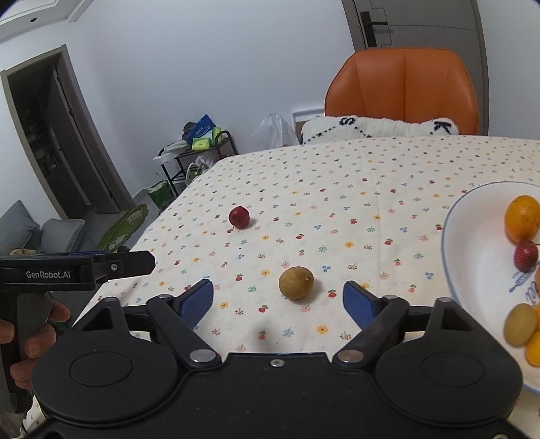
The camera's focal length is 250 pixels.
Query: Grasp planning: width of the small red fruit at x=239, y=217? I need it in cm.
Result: 2.4 cm
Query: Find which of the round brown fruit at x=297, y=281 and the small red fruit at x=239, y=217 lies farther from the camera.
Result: The small red fruit
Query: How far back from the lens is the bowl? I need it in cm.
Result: 13.9 cm
